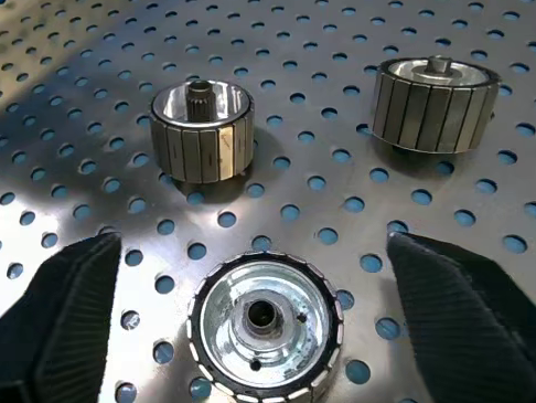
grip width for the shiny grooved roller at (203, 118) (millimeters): 34
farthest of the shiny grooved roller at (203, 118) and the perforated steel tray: perforated steel tray
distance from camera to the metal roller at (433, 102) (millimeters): 130
